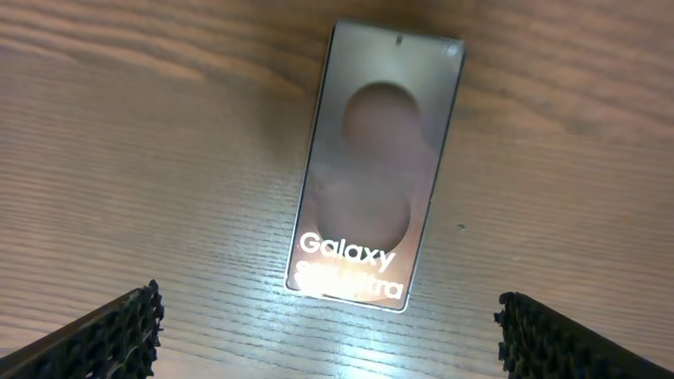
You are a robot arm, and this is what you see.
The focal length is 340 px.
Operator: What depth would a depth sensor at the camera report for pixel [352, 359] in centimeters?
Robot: 22.6 cm
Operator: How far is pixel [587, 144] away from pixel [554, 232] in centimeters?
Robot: 5.7 cm
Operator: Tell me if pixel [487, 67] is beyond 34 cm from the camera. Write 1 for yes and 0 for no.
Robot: 0
